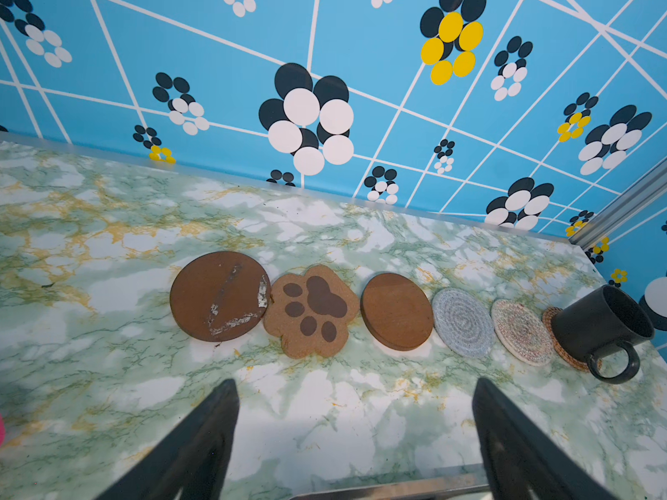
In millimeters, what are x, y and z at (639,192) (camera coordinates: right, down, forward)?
(695, -121, 585)

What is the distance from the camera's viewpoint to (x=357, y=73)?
1.321 feet

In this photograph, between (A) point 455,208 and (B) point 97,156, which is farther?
(A) point 455,208

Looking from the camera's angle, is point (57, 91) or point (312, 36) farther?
point (57, 91)

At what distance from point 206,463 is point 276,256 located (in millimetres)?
343

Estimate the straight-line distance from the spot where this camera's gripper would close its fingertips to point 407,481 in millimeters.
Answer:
268

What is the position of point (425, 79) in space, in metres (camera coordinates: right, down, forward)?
(0.144, -0.247, 0.413)

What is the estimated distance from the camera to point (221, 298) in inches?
13.89

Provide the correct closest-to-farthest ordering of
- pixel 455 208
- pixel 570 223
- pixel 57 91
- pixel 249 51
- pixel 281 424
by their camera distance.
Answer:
pixel 281 424
pixel 249 51
pixel 57 91
pixel 455 208
pixel 570 223

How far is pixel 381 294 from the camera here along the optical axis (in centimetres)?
41.5

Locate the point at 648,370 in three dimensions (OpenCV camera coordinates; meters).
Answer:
(0.568, 0.204, 0.481)

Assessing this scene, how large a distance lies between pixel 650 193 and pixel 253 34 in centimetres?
85.1

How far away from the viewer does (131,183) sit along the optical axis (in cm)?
43.4

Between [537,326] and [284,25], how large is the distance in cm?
58.0

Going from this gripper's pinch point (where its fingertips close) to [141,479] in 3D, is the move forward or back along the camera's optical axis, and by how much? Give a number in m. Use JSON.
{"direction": "back", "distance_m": 0.035}

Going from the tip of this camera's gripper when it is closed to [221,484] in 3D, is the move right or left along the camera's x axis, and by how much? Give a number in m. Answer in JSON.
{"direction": "left", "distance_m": 0.040}

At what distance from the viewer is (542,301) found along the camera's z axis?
1.681 feet

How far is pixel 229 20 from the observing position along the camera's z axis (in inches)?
13.82

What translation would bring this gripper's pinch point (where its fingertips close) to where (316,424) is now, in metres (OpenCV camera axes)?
(-0.022, 0.128, 0.211)

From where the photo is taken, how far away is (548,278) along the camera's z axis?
22.02 inches

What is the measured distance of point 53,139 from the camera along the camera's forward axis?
1.513ft

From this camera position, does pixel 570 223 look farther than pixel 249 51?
Yes

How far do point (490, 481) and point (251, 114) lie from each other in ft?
1.58

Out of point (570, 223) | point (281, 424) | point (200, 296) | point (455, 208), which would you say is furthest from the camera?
point (570, 223)

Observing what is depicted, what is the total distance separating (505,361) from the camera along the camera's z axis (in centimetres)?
41.3

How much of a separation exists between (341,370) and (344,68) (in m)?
0.39

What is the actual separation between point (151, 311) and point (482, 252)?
0.56 metres
